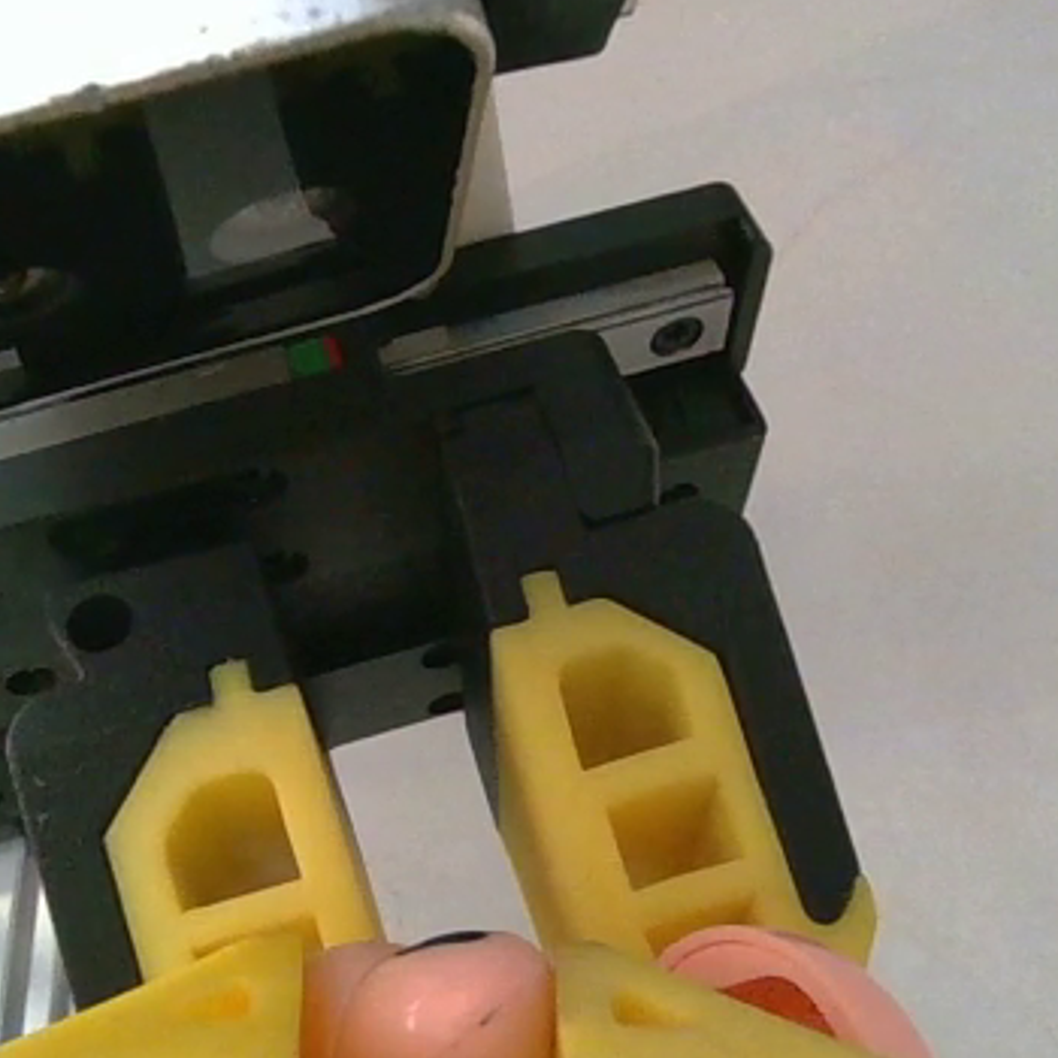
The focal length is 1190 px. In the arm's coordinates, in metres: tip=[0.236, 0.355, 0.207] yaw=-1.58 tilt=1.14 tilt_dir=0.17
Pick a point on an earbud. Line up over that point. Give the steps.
Earbud: pixel (430, 1035)
Spot straight below the gripper: (437, 1005)
Gap right in the image ≈ 0.004 m
Gap up in the image ≈ -0.006 m
Image right, in the arm's axes = (cos(yaw), sin(yaw)) = (cos(-1.58), sin(-1.58)) = (-0.009, -1.000)
Image up, in the arm's axes = (-sin(yaw), cos(yaw)) = (1.000, -0.009)
Move = gap right * image right + gap up * image up = 0.004 * (-0.009, -1.000) + (-0.006) * (1.000, -0.009) = (-0.006, -0.004) m
New position = tip + move = (0.236, 0.355) + (-0.006, -0.004) = (0.230, 0.351) m
Distance to move = sqrt((-0.006)^2 + (-0.004)^2) = 0.007 m
Lined up already (within 0.02 m)? 0.007 < 0.02, so yes
